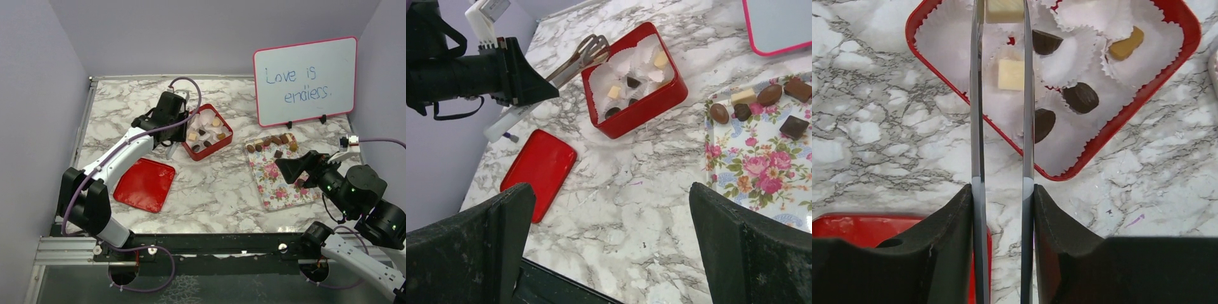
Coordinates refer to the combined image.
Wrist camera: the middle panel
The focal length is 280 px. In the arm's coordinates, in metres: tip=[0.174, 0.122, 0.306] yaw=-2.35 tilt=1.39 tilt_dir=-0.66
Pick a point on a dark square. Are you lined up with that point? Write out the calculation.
Dark square: pixel (793, 126)
Spot straight below the gripper: (730, 252)
Error right in the image ≈ 0.116 m
Error up in the image ≈ 0.151 m
Image right, in the arm's axes = (cos(yaw), sin(yaw)) = (cos(-2.35), sin(-2.35)) = (-0.703, -0.711)
Image up, in the arm's axes = (-sin(yaw), cos(yaw)) = (0.711, -0.703)
Move = error right × image right + error up × image up = 0.116 × (-0.703, -0.711) + 0.151 × (0.711, -0.703) = (0.026, -0.189) m
Target = tip + move = (0.174, 0.122) + (0.026, -0.189) = (0.200, -0.067) m
Length of the move = √(0.026² + (-0.189)²) = 0.191 m
Lined up (within 0.02 m)? 0.191 ≥ 0.02, so no
